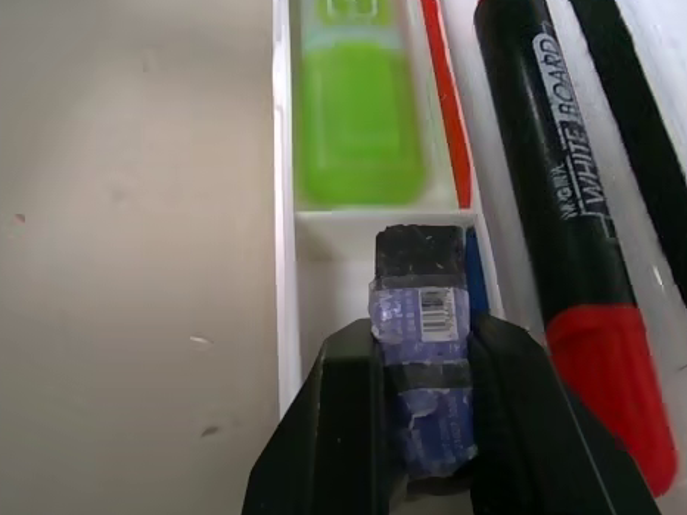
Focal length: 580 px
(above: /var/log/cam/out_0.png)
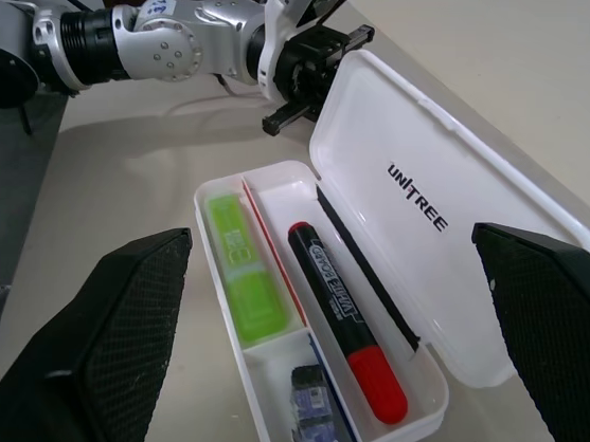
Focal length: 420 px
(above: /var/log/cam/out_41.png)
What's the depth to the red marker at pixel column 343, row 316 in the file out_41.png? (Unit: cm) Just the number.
21.4
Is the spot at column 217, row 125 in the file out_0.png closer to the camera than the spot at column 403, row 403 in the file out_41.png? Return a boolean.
true
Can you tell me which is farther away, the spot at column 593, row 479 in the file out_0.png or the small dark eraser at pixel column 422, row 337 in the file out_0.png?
small dark eraser at pixel column 422, row 337 in the file out_0.png
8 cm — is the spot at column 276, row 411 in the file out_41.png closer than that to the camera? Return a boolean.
false
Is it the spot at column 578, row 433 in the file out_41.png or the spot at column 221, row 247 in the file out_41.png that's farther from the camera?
spot at column 221, row 247 in the file out_41.png
